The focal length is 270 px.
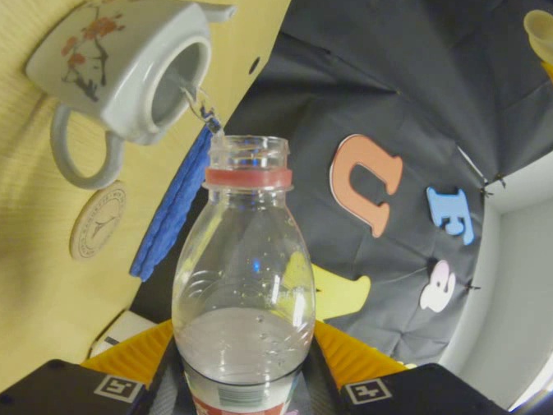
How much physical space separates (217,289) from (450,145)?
4.913 feet

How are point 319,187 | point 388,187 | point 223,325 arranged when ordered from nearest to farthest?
point 223,325 < point 319,187 < point 388,187

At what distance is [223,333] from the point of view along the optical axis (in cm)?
8.5

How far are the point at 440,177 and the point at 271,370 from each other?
130.8 centimetres

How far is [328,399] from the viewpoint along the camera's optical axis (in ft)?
0.22

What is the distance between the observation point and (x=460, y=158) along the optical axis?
4.005 ft

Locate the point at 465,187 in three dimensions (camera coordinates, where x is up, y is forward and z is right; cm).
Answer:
(11.8, 118.9, 105.3)

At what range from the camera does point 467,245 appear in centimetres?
112.1

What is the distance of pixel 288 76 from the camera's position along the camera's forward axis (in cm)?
85.1

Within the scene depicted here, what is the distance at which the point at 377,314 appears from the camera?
2.653 ft

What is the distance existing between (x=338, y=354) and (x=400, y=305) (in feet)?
3.12

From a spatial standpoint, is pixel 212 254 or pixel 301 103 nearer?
pixel 212 254

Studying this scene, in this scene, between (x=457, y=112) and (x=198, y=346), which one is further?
(x=457, y=112)

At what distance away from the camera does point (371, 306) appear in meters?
0.80

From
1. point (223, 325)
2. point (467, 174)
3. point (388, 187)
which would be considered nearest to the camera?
point (223, 325)

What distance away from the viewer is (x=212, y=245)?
0.09 metres

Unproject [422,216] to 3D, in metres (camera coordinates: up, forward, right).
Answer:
(-0.043, 0.985, 0.612)

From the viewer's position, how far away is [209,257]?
9.0 cm

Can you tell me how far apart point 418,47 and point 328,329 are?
95.9 centimetres

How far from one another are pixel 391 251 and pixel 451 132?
80.6 centimetres

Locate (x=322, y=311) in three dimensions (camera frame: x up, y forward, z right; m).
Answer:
(-0.349, 0.733, 0.145)

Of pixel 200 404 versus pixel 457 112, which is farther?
pixel 457 112

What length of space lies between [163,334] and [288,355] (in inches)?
2.34
